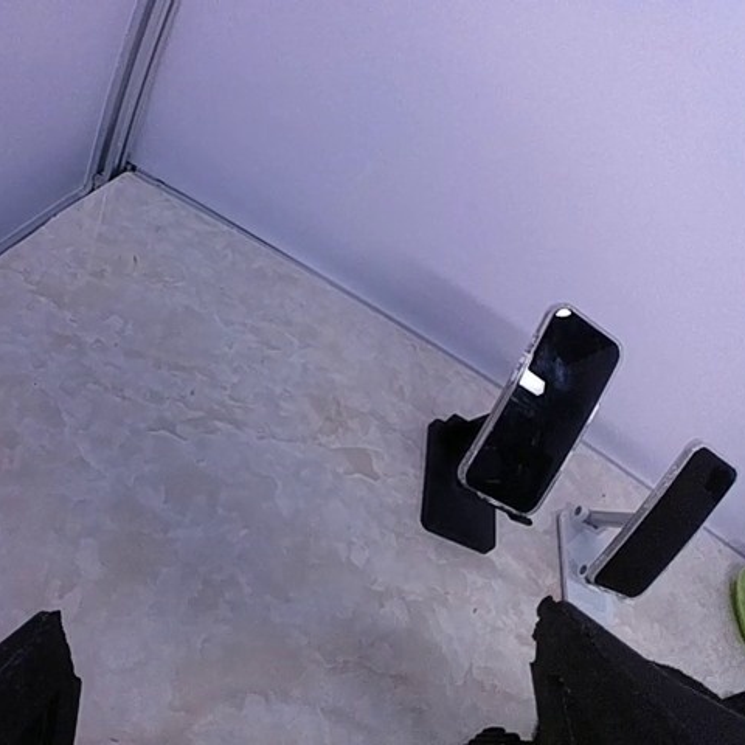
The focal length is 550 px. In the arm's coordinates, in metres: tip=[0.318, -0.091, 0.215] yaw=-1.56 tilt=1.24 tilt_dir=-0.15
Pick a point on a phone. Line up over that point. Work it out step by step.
Phone: at (540, 415)
Spot straight below the gripper: (127, 725)
Gap right in the image ~ 0.236 m
Gap up in the image ~ 0.198 m
Image right, in the arm's axes = (cos(yaw), sin(yaw)) = (cos(-1.56), sin(-1.56)) = (0.011, -1.000)
Image up, in the arm's axes = (-sin(yaw), cos(yaw)) = (1.000, 0.011)
Move = gap right * image right + gap up * image up = 0.236 * (0.011, -1.000) + 0.198 * (1.000, 0.011) = (0.201, -0.234) m
Goal = tip + move = (0.318, -0.091) + (0.201, -0.234) = (0.519, -0.325) m
Distance to move = sqrt(0.201**2 + (-0.234)**2) = 0.308 m
Already lined up (within 0.02 m)? 0.308 >= 0.02, so no
